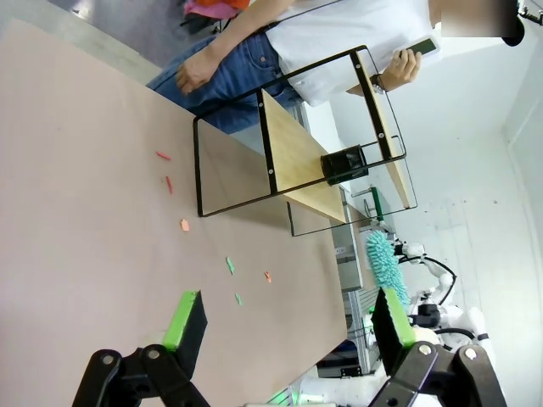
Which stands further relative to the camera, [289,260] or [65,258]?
[289,260]

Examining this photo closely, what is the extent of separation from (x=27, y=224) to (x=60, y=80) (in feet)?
0.73

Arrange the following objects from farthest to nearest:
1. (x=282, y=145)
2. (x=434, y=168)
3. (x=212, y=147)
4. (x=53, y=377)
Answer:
(x=434, y=168)
(x=212, y=147)
(x=282, y=145)
(x=53, y=377)

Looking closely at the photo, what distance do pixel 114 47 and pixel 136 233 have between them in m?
1.28

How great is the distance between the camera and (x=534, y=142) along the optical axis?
2.52 meters

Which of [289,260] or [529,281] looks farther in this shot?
[529,281]

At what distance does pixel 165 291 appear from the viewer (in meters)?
0.43

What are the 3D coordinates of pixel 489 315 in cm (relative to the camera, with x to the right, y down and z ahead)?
(239.8, 109.3, 277.9)

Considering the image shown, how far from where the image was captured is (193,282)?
491 mm

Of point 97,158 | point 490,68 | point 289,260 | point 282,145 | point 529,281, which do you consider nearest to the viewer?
point 97,158

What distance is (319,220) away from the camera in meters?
1.15

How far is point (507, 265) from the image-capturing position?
110.47 inches

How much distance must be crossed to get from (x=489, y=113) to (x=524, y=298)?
2.18m

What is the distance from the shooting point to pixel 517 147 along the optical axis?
289.7 cm

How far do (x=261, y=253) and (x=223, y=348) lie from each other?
0.868 feet

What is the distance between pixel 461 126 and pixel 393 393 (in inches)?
151.75

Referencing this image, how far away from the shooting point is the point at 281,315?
2.342 ft

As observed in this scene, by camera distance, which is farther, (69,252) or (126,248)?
(126,248)

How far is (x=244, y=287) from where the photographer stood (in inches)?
24.39

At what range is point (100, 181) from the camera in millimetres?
376

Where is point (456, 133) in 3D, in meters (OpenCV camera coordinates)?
(2.175, -1.044, 3.184)

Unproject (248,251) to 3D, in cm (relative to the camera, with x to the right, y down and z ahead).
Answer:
(-6.5, 7.0, 66.9)

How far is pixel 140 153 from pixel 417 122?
3.18 metres
